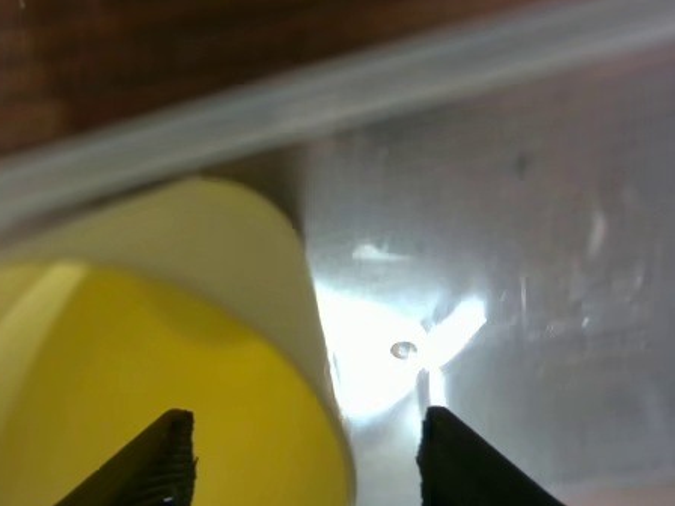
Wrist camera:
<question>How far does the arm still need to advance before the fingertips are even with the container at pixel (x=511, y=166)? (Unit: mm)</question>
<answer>69</answer>
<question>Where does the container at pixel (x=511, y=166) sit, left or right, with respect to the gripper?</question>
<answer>right</answer>
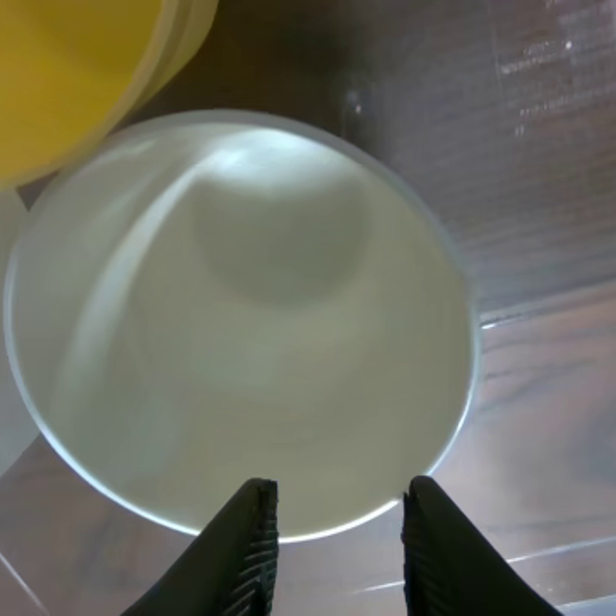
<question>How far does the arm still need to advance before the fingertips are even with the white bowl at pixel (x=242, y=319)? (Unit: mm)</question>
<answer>80</answer>
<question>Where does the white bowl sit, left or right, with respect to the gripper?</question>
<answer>left</answer>
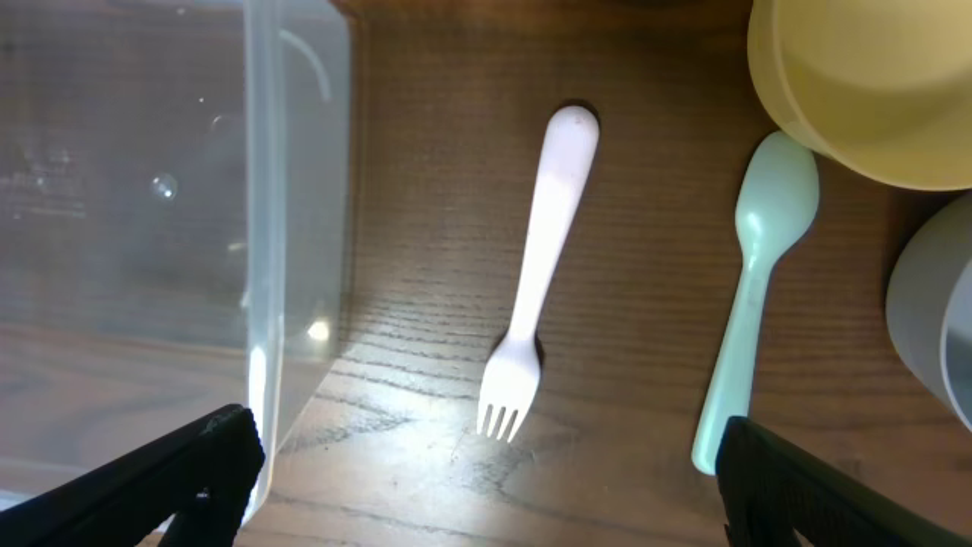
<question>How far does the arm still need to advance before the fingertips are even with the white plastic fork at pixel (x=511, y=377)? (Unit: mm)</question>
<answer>114</answer>
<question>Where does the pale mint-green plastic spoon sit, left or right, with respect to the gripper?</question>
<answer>right</answer>
